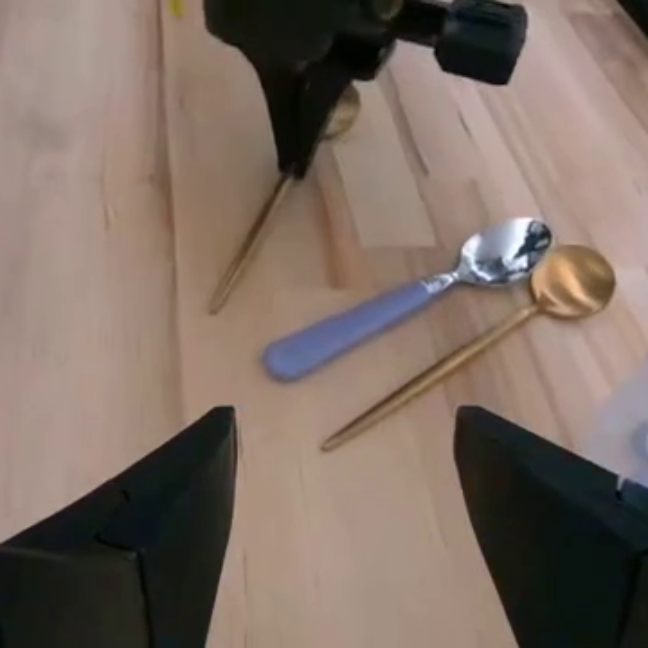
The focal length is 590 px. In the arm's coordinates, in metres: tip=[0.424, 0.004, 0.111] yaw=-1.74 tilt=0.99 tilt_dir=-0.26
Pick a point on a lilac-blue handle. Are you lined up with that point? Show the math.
Lilac-blue handle: pixel (297, 353)
Going straight down, the gripper lands at: (283, 574)
Gap right in the picture: about 0.003 m
Gap up in the picture: about 0.087 m
Picture right, in the arm's axes = (cos(yaw), sin(yaw)) = (cos(-1.74), sin(-1.74)) = (-0.168, -0.986)
Picture up, in the arm's axes = (-sin(yaw), cos(yaw)) = (0.986, -0.168)
Move = gap right * picture right + gap up * picture up = 0.003 * (-0.168, -0.986) + 0.087 * (0.986, -0.168) = (0.085, -0.018) m
Goal = tip + move = (0.424, 0.004) + (0.085, -0.018) = (0.509, -0.014) m
Length of the move = sqrt(0.085^2 + (-0.018)^2) = 0.087 m
Lined up (within 0.02 m)? 0.087 >= 0.02, so no
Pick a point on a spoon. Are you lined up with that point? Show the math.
Spoon: pixel (503, 252)
Going straight down, the gripper lands at: (283, 574)
Gap right in the picture: about 0.102 m
Gap up in the picture: about 0.149 m
Picture right, in the arm's axes = (cos(yaw), sin(yaw)) = (cos(-1.74), sin(-1.74)) = (-0.168, -0.986)
Picture up, in the arm's axes = (-sin(yaw), cos(yaw)) = (0.986, -0.168)
Move = gap right * picture right + gap up * picture up = 0.102 * (-0.168, -0.986) + 0.149 * (0.986, -0.168) = (0.130, -0.126) m
Goal = tip + move = (0.424, 0.004) + (0.130, -0.126) = (0.554, -0.122) m
Length of the move = sqrt(0.130^2 + (-0.126)^2) = 0.181 m
Lined up (within 0.02 m)? 0.181 >= 0.02, so no
